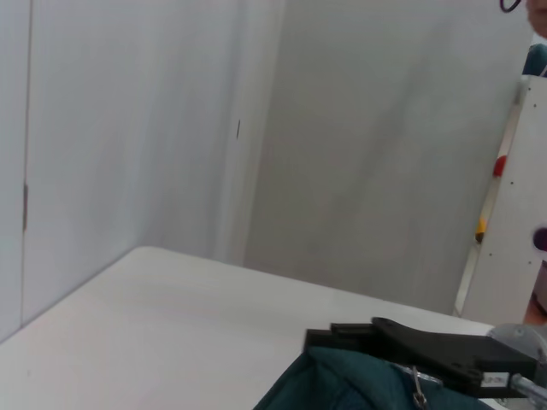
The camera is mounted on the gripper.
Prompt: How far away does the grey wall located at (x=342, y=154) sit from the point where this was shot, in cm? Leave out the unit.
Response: 161.5

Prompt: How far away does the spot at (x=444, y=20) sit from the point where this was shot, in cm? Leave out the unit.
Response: 149.8

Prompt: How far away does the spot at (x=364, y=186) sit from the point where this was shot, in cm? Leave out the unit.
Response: 163.9

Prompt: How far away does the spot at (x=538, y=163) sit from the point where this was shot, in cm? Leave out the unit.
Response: 154.1

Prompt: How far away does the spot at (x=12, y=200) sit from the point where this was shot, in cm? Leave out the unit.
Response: 45.9

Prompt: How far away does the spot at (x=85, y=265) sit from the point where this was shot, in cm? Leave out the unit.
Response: 62.2

